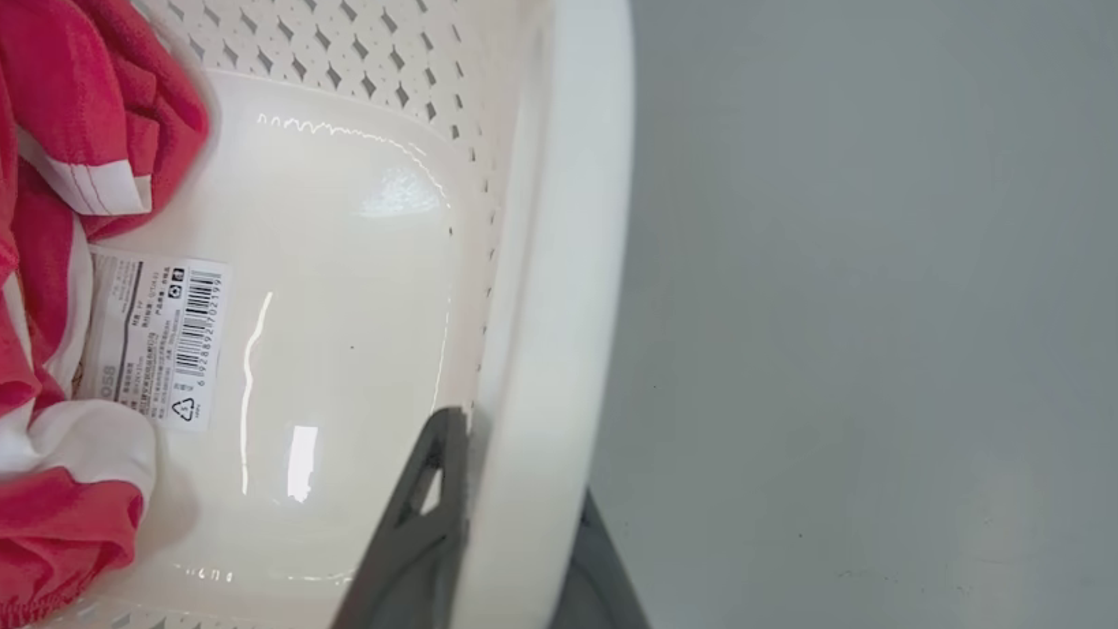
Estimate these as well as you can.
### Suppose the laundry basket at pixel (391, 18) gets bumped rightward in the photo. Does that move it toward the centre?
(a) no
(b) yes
b

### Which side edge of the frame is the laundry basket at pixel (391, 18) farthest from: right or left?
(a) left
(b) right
b

